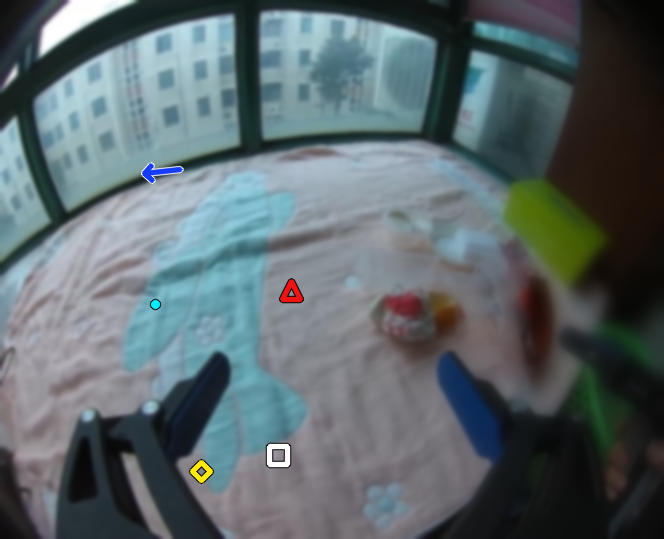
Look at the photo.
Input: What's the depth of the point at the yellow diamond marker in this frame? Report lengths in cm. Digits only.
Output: 15.1
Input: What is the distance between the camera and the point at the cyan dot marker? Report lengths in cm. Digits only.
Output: 26.1
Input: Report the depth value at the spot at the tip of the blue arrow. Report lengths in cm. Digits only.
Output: 49.3
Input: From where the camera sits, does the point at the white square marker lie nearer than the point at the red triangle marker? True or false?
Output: true
